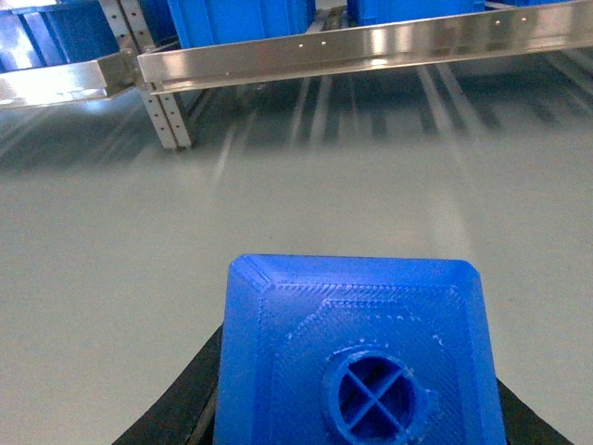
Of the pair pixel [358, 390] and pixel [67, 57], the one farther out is pixel [67, 57].
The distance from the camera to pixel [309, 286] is 0.065 metres.
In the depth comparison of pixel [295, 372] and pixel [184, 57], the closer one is pixel [295, 372].
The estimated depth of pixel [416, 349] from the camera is 0.062 metres.
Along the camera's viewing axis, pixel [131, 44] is 1.125 metres out.
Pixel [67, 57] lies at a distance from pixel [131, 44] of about 0.180 metres.
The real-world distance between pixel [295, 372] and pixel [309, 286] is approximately 0.014 metres.
